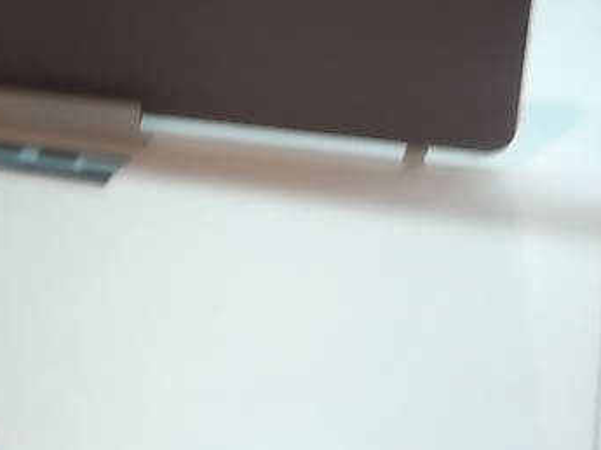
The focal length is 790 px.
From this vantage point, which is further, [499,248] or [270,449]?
[499,248]

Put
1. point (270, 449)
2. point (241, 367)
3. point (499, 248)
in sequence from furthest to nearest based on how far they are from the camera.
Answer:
point (499, 248), point (241, 367), point (270, 449)

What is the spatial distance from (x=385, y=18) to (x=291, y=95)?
0.453ft

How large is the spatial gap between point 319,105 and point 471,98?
0.527 feet

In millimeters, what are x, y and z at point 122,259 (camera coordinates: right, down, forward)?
(-172, 33, 754)

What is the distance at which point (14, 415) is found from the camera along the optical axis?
1.918ft

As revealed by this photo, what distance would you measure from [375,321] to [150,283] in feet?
0.684

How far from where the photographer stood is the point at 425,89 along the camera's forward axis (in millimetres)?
828

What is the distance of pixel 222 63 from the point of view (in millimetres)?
885

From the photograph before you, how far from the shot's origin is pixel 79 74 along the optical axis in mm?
957

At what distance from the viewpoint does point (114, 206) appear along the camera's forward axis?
837 mm

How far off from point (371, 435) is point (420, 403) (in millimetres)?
48

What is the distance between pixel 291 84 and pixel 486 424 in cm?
44.5

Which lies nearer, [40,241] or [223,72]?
[40,241]

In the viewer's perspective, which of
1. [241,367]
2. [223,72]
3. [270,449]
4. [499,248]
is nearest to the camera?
[270,449]

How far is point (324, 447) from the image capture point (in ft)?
1.812

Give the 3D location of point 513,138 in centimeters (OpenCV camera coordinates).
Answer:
(21.6, -8.8, 83.3)

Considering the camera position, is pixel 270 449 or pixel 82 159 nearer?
pixel 270 449

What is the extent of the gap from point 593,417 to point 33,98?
0.722 meters

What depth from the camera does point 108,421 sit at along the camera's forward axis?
577 mm

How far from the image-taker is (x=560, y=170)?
86.3 centimetres

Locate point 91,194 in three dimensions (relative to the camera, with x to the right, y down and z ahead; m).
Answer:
(-0.231, -0.034, 0.860)

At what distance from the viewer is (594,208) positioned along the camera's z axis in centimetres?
79.8
